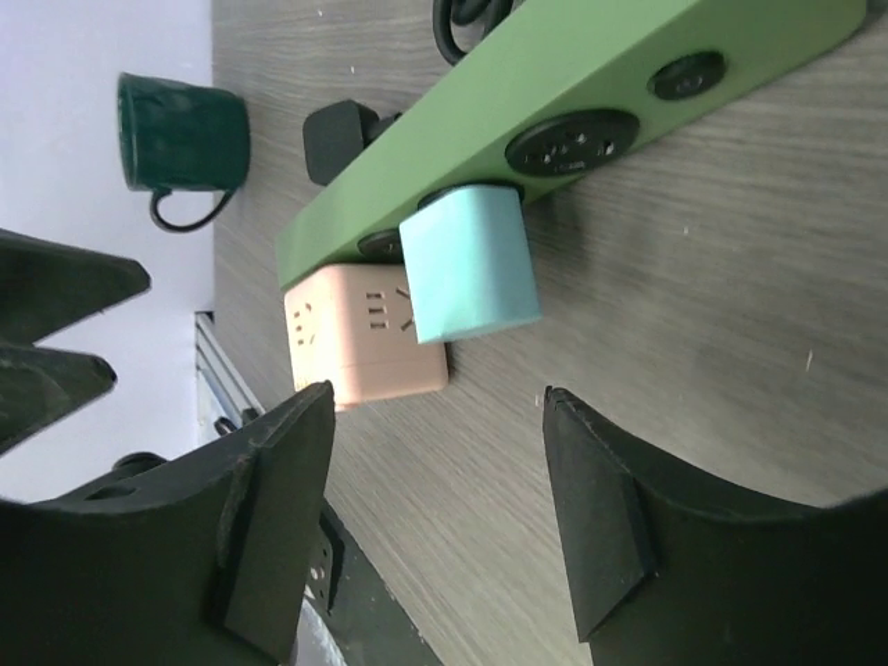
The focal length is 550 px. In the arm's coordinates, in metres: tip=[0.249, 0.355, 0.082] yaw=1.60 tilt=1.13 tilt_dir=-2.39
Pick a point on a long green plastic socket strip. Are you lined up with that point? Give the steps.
Long green plastic socket strip: pixel (562, 56)
Where the gripper would land, going straight down: (591, 371)
Error right in the picture: about 0.028 m (as if seen from straight overhead; perspective puts the point's pixel left of the landing spot)
Error up in the picture: about 0.084 m
Picture right, in the arm's axes = (cos(yaw), sin(yaw)) = (cos(1.60), sin(1.60)) = (-0.029, 1.000)
Picture up, in the arm's axes = (-sin(yaw), cos(yaw)) = (-1.000, -0.029)
Move = error right * picture right + error up * picture up = 0.028 * (-0.029, 1.000) + 0.084 * (-1.000, -0.029) = (-0.085, 0.026) m
Target = tip + move = (0.249, 0.355) + (-0.085, 0.026) = (0.164, 0.381) m
Distance to move = sqrt((-0.085)^2 + 0.026^2) = 0.089 m
Lined up (within 0.02 m)? 0.089 >= 0.02, so no
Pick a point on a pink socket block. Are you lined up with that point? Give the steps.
Pink socket block: pixel (350, 311)
Where the gripper would land, going straight down: (591, 371)
Error right in the picture: about -0.083 m
Error up in the picture: about 0.016 m
Picture right, in the arm's axes = (cos(yaw), sin(yaw)) = (cos(1.60), sin(1.60)) = (-0.029, 1.000)
Picture up, in the arm's axes = (-sin(yaw), cos(yaw)) = (-1.000, -0.029)
Move = error right * picture right + error up * picture up = -0.083 * (-0.029, 1.000) + 0.016 * (-1.000, -0.029) = (-0.014, -0.083) m
Target = tip + move = (0.249, 0.355) + (-0.014, -0.083) = (0.235, 0.272) m
Distance to move = sqrt((-0.014)^2 + (-0.083)^2) = 0.084 m
Lined up (within 0.02 m)? 0.084 >= 0.02, so no
